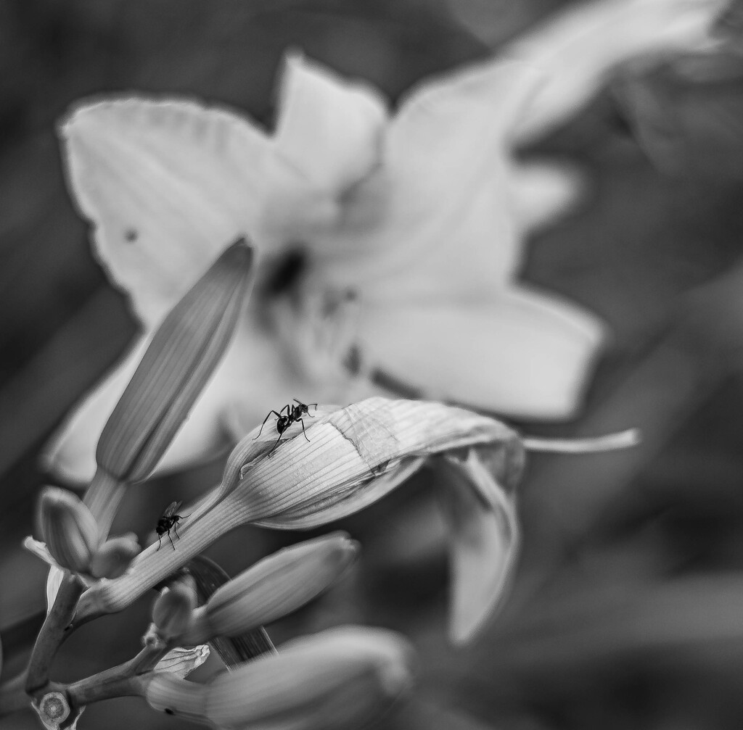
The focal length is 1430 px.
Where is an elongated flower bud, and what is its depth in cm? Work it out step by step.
Position in the image: (174, 368)
Edge pixels: (114, 475), (247, 246)
Size in the image = √((247 - 114)² + (475 - 246)²) = 265 px
Real size ≈ 5.0 cm
Distance from the camera = focal length × real size / size in the image = 1430 × 5.0 / 265 = 27.0 cm
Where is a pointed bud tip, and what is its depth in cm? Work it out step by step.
Position in the image: (68, 528)
Edge pixels: (51, 486), (85, 572)
Size in the image = √((85 - 51)² + (572 - 486)²) = 92 px
Real size ≈ 1.6 cm
Distance from the camera = focal length × real size / size in the image = 1430 × 1.6 / 92 = 24.9 cm
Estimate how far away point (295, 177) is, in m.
0.398
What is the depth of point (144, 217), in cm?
37.4
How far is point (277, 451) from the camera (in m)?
0.255
